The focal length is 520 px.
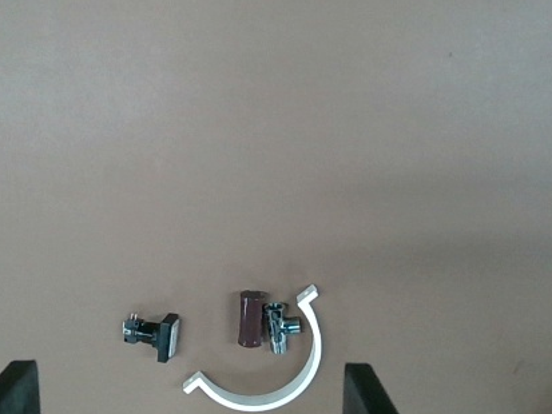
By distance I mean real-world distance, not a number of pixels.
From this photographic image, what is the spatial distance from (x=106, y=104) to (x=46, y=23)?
113mm

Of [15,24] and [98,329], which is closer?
[15,24]

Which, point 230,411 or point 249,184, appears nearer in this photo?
point 249,184

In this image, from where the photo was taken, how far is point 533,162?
62.5 centimetres

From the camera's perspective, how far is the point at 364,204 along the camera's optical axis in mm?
617

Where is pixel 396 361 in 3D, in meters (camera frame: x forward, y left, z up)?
(0.650, -0.144, -0.188)

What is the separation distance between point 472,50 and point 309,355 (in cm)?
40.2

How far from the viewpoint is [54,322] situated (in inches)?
24.10

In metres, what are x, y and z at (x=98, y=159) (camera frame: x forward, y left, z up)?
(0.586, 0.208, 0.055)

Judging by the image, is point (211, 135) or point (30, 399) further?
point (211, 135)

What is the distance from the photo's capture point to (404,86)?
60.0 cm

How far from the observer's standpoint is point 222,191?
1.977 ft

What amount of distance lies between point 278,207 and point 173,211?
124 millimetres

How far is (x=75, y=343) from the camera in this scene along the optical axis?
0.62 m

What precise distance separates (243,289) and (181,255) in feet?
0.28

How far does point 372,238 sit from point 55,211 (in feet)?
1.23

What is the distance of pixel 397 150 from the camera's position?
0.61 meters

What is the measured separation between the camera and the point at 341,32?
0.58m

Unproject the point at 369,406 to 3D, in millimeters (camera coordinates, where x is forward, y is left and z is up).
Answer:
(129, -22, -48)

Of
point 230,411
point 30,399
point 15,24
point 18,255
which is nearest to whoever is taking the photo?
point 30,399

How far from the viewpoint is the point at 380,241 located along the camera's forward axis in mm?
625

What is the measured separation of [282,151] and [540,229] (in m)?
0.32

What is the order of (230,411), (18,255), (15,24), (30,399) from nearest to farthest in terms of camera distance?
(30,399) → (15,24) → (18,255) → (230,411)
